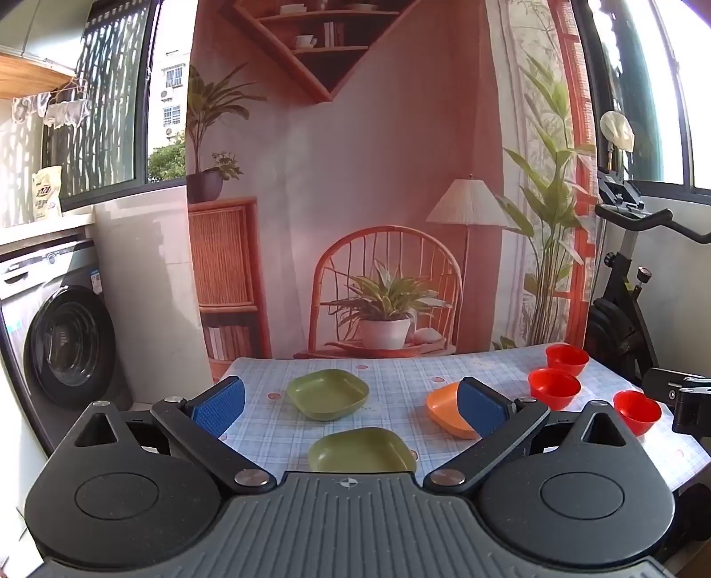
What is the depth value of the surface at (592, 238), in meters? 0.867 m.
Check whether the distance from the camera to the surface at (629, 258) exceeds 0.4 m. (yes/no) Yes.
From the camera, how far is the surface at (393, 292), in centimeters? 90.3 cm.
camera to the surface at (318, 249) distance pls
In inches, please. 34.0 in.
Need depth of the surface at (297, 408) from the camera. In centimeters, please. 63.2 cm.
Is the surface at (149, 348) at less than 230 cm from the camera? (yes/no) Yes.
